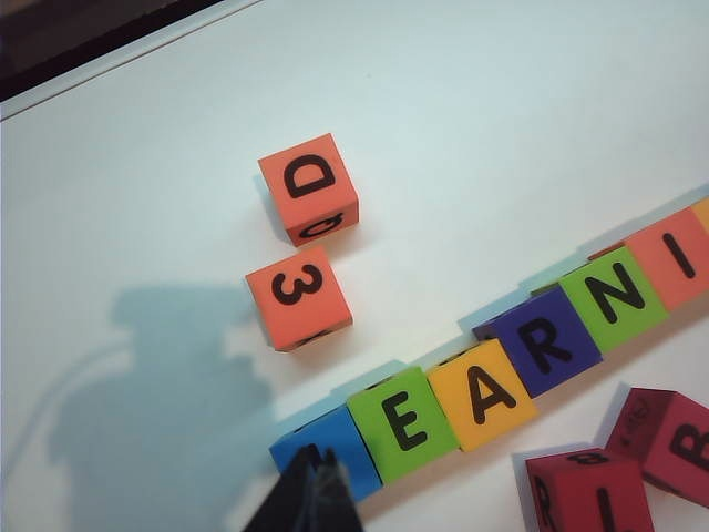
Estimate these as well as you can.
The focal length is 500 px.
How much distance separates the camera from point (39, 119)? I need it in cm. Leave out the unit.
38.1
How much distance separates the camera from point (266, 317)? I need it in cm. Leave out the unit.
30.3
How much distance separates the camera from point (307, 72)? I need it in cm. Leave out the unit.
38.9
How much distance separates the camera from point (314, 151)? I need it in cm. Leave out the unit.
32.3
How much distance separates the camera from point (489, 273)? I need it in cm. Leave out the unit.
36.1
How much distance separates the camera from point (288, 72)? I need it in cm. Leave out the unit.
38.9
